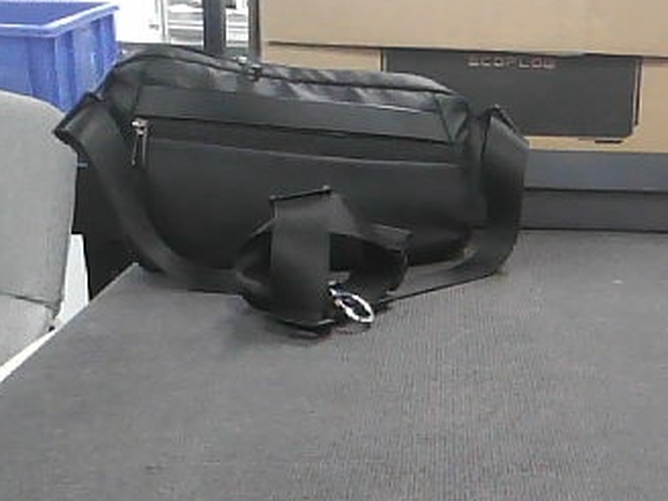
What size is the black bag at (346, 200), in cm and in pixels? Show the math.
True size ≈ 32.0 cm
Endpoints: (94, 170), (519, 221)
Apparent size = √((519 − 94)² + (221 − 170)²) = 428 px
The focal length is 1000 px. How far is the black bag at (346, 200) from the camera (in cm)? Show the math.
Depth = focal length × true size / apparent size = 1000 × 32.0 / 428 = 74.8 cm
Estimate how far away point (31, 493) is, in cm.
45.4
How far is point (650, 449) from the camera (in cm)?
50.3
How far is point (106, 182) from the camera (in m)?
0.734
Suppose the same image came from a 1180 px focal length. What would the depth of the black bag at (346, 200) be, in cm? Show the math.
Depth = focal length × true size / apparent size = 1180 × 32.0 / 428 = 88.2 cm
